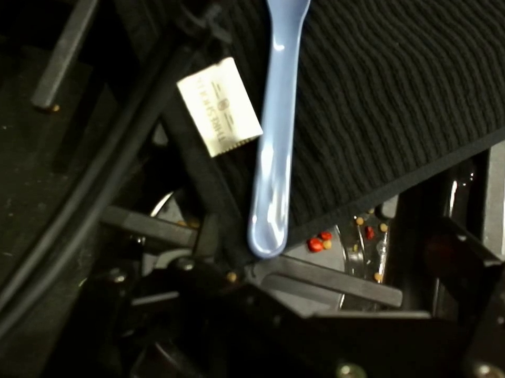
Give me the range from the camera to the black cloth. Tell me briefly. Estimated at 20.6 centimeters.
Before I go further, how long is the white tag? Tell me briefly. Best guess, 4.2 centimeters.
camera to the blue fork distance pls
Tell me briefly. That's 18.5 centimeters.
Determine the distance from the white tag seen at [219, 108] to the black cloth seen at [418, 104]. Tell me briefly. I get 10.7 centimeters.
